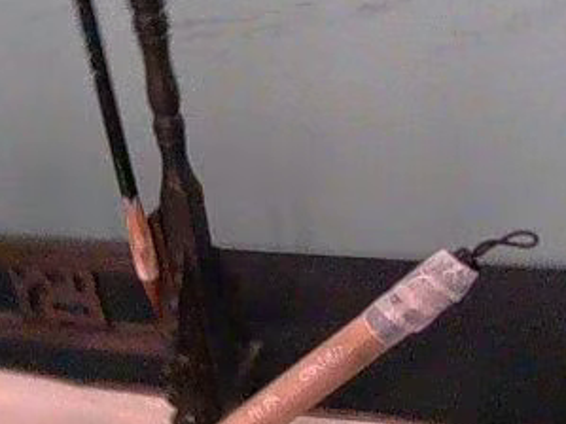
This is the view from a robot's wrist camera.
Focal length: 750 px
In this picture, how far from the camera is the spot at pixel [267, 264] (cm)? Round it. 52 centimetres.
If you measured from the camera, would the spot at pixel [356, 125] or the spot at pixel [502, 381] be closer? The spot at pixel [502, 381].
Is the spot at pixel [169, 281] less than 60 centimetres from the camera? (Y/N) Y.
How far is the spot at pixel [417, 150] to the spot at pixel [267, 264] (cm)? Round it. 13 centimetres.
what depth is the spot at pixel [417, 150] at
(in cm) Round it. 46 centimetres.
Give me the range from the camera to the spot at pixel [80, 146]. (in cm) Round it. 55 centimetres.
